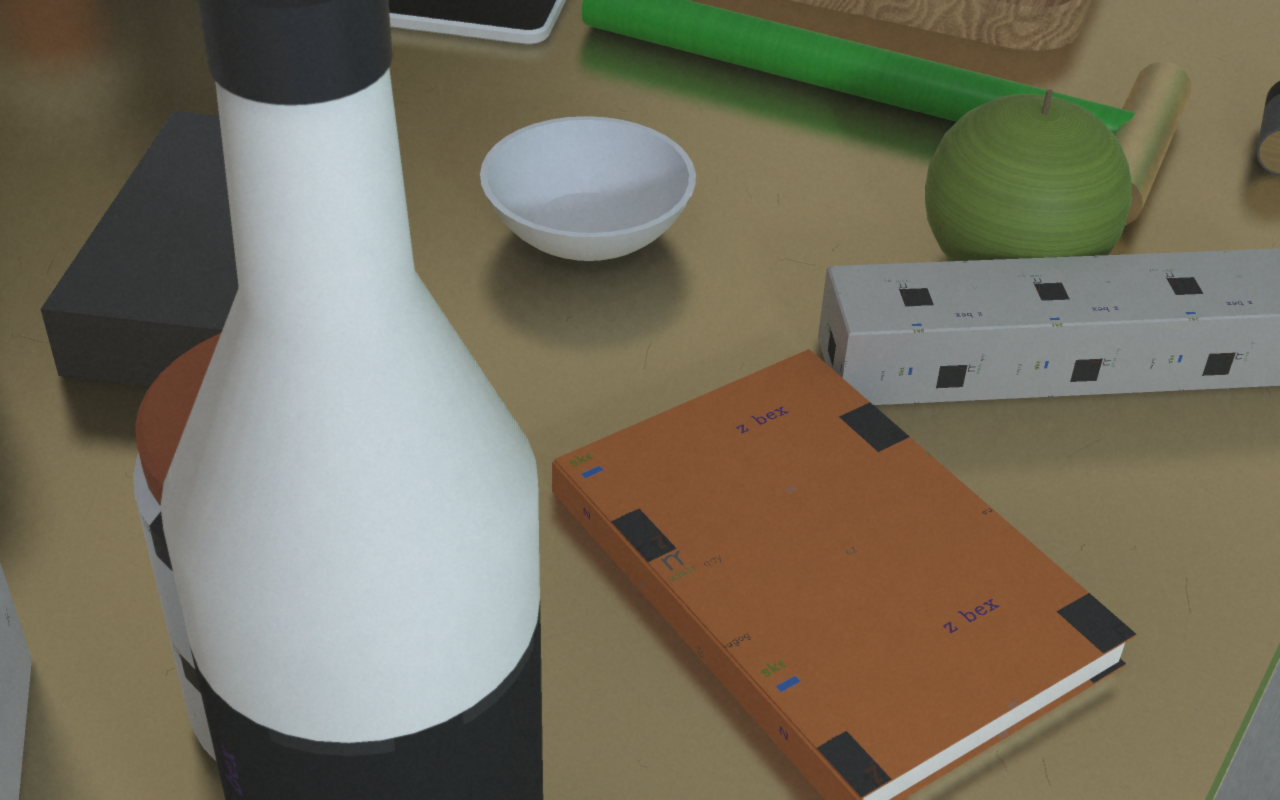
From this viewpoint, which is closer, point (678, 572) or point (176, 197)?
point (678, 572)

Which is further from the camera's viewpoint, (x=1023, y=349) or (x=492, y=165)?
(x=492, y=165)

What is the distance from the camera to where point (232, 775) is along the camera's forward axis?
1.181 feet

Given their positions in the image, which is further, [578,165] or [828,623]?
[578,165]

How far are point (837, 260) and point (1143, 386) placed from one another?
0.141 m

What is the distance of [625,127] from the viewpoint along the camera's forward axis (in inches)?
28.90

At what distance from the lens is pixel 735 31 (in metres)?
0.816

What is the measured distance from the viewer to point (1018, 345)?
62.8 cm

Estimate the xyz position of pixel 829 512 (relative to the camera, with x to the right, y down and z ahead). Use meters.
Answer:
(0.066, 0.039, 0.574)

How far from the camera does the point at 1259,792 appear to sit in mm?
1532

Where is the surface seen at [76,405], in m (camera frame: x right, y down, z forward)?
(-0.215, 0.002, 0.628)

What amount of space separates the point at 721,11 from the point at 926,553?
1.195ft

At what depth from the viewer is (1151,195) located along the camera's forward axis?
75.7 centimetres

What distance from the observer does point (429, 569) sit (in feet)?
1.019

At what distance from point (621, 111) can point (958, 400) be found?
0.247 m

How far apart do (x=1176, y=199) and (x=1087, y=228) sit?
12.6cm

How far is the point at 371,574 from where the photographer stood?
1.005ft
